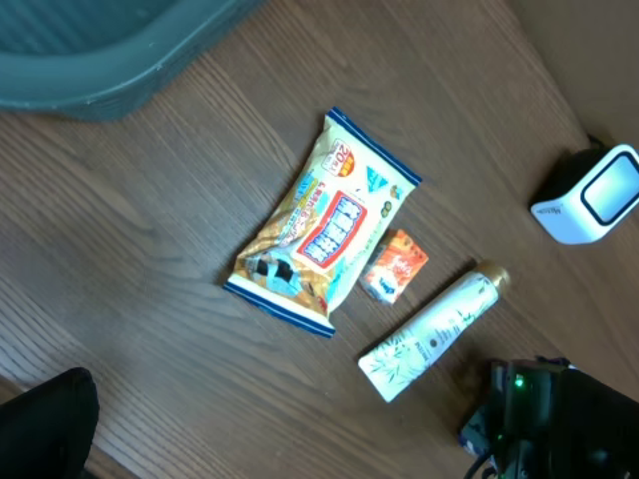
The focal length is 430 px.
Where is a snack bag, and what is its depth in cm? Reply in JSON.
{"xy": [301, 264], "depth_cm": 46.3}
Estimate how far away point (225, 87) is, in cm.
44.4
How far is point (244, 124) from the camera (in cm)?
45.3
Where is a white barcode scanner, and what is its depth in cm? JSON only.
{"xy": [597, 185], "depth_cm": 54.9}
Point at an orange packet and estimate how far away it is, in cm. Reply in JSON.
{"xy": [398, 261], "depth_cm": 49.7}
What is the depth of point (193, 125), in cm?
43.4
